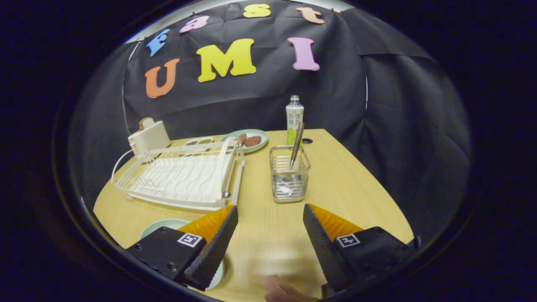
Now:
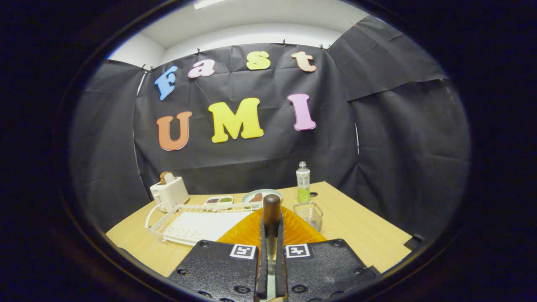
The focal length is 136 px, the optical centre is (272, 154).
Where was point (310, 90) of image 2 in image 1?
[315, 37]
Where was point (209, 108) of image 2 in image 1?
[198, 51]
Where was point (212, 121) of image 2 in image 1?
[200, 63]
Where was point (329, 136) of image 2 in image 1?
[334, 83]
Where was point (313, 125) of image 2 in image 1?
[316, 67]
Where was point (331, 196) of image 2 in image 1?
[328, 147]
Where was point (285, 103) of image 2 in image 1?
[284, 44]
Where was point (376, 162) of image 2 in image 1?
[384, 122]
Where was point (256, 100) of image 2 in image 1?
[251, 41]
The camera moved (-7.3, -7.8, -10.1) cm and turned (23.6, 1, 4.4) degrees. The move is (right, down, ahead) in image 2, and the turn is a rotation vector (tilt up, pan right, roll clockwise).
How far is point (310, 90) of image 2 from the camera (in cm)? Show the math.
Match in image 1: (315, 37)
Lens distortion: too large to triangulate
Estimated depth ≈ 83.4 cm
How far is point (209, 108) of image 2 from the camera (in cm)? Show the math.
Match in image 1: (198, 51)
Lens distortion: too large to triangulate
Estimated depth ≈ 76.9 cm
